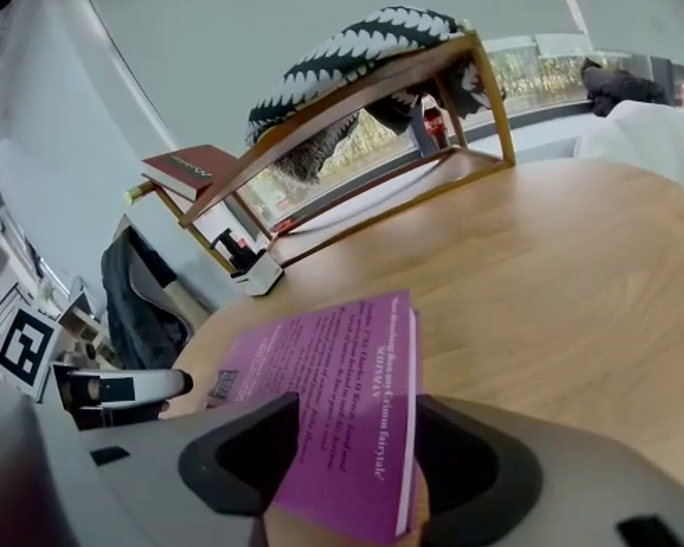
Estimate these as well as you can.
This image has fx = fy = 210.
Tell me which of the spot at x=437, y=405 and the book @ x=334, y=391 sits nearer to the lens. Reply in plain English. The spot at x=437, y=405, by the look of it.
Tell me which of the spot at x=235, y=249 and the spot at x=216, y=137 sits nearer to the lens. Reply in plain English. The spot at x=235, y=249, by the look of it.
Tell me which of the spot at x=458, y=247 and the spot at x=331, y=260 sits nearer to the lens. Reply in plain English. The spot at x=458, y=247, by the look of it.
